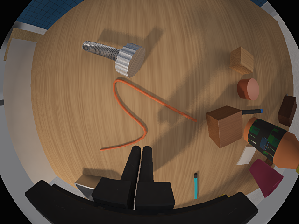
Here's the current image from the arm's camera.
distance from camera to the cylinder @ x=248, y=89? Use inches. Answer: 4.0in
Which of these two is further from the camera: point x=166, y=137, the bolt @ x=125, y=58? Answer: Point x=166, y=137
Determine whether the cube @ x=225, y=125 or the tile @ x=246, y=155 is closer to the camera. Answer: The cube
